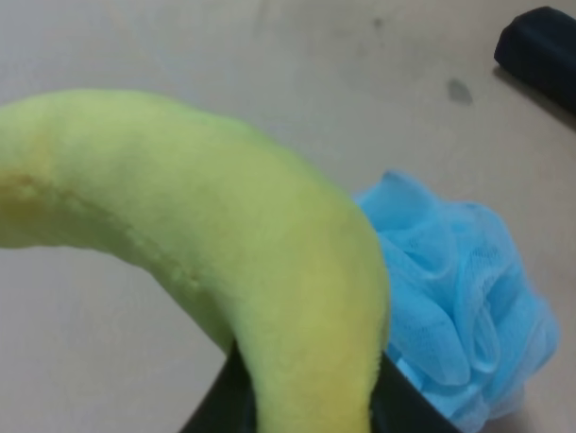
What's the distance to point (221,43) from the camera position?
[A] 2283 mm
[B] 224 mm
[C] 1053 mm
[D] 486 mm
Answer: [D]
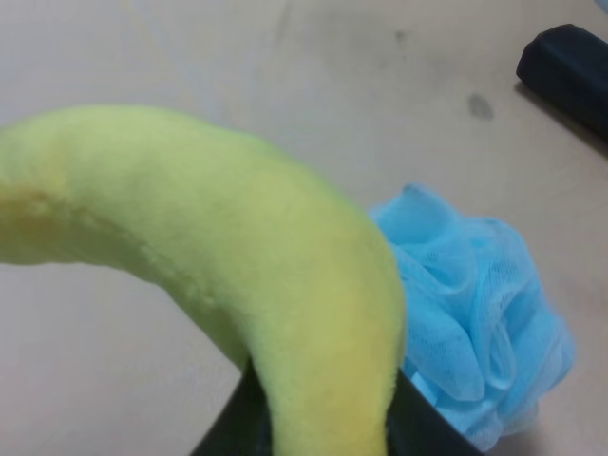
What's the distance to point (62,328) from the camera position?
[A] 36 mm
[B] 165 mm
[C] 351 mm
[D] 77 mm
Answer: [C]
